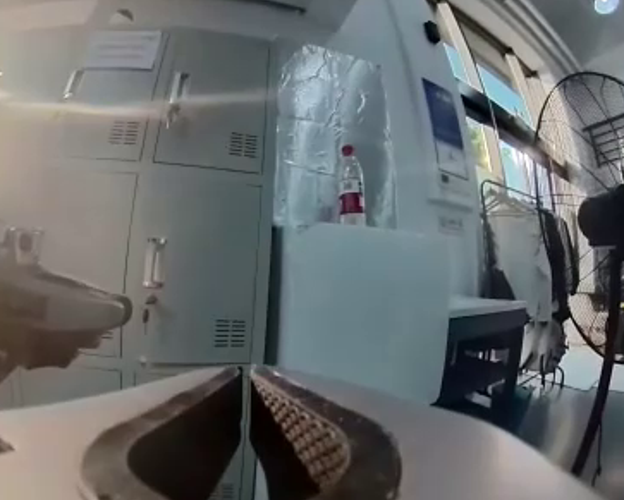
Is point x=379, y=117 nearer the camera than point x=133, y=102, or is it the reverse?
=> point x=133, y=102
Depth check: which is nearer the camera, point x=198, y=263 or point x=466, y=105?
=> point x=198, y=263
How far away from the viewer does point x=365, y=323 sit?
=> 63.3 cm
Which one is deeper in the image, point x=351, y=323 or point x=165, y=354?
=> point x=351, y=323
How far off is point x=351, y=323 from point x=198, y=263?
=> 38.2 cm
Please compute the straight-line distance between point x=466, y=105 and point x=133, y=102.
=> 285.3 cm
